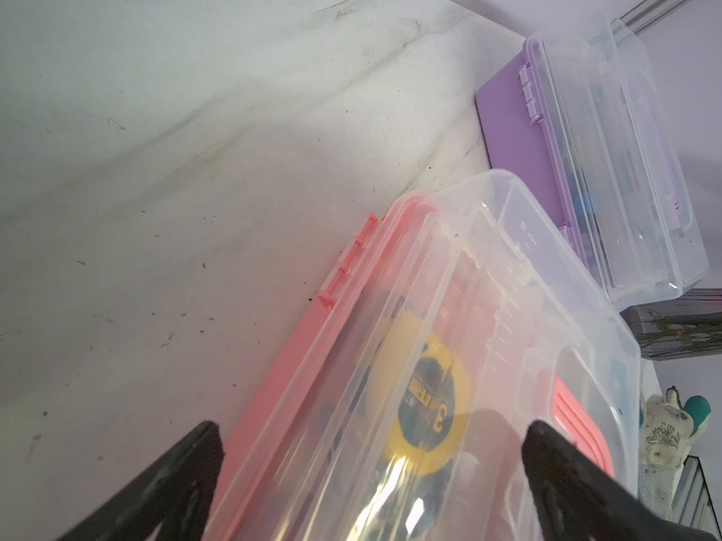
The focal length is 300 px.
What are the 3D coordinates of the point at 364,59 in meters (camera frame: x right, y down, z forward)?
(0.004, -0.174, 0.265)

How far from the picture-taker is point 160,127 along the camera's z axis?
17.3 centimetres

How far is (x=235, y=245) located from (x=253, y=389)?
0.256 ft

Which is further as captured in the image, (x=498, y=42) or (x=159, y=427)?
(x=498, y=42)

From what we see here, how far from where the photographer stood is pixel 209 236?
0.578 ft

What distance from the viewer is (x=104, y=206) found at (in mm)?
155

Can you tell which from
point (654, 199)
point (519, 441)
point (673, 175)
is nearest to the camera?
point (519, 441)

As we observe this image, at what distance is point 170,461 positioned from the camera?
7.9 centimetres

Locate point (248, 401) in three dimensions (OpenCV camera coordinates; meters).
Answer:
(-0.061, 0.068, 0.172)

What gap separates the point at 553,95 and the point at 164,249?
347 millimetres

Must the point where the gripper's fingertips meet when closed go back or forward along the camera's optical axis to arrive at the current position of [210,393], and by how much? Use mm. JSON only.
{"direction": "forward", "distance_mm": 68}

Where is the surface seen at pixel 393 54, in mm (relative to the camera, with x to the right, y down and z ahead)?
(31, -193, 286)

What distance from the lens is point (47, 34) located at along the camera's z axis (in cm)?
15.5

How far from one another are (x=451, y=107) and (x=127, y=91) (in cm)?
28.0

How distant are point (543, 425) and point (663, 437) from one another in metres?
0.470

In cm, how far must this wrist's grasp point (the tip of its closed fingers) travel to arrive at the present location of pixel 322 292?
11.2

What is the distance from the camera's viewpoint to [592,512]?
65 millimetres

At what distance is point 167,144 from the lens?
17.3cm

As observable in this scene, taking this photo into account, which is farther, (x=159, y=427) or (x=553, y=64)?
(x=553, y=64)

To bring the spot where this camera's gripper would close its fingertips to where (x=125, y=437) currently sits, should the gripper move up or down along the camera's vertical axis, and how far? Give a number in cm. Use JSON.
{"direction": "down", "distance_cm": 2.2}

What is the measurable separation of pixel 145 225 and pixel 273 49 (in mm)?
147

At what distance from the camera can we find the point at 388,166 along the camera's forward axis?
25.7cm

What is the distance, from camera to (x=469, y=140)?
1.075 ft

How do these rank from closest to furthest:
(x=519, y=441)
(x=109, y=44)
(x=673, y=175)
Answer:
(x=109, y=44)
(x=519, y=441)
(x=673, y=175)

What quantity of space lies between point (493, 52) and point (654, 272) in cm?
31.8

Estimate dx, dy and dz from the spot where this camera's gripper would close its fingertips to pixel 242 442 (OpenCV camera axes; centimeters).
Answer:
(-6.8, 3.6, 7.1)

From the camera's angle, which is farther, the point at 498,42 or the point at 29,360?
the point at 498,42
